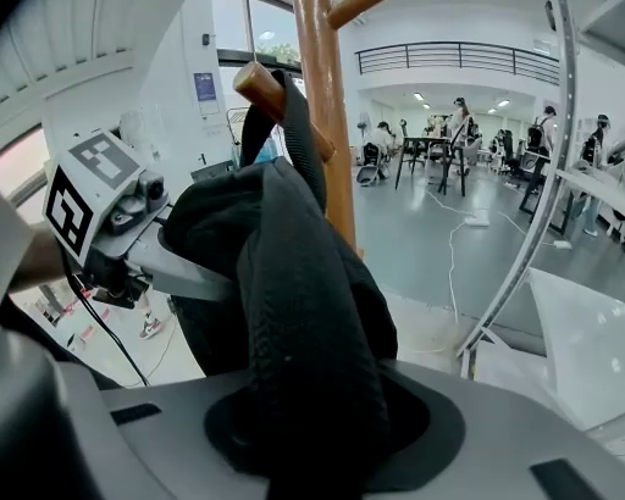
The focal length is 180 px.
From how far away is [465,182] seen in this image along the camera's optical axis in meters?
2.52

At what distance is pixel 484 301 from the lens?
716mm

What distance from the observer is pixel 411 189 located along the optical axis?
93.27 inches

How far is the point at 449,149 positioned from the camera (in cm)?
200.1

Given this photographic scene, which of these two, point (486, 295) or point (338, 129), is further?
point (486, 295)

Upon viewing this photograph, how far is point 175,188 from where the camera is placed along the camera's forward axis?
7.009 ft

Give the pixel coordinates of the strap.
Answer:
[303,353]

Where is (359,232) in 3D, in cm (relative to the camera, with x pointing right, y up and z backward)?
(41.5, 16.1, -160.2)

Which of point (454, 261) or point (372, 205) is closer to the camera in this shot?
point (454, 261)

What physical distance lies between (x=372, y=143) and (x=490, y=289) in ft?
8.40

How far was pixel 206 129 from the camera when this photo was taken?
235.8 cm

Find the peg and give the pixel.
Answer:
(264,88)

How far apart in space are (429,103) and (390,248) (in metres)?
4.80

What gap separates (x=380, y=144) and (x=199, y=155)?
2637 millimetres

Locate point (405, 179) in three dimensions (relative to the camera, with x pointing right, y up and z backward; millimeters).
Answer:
(1579, 1245, -2860)

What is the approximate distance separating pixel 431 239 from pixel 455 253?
0.24 metres

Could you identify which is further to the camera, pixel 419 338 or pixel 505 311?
pixel 419 338

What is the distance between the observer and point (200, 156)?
7.852 ft

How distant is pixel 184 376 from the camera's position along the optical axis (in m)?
1.17
